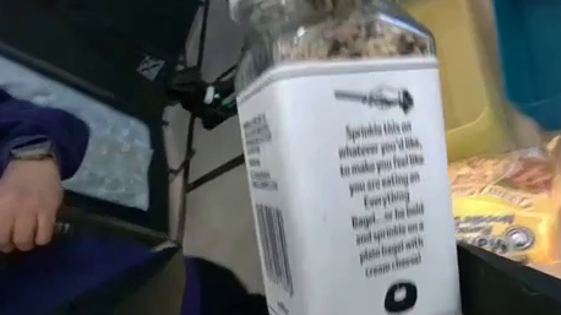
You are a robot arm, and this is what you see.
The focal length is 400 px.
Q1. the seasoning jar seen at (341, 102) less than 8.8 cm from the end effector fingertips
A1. yep

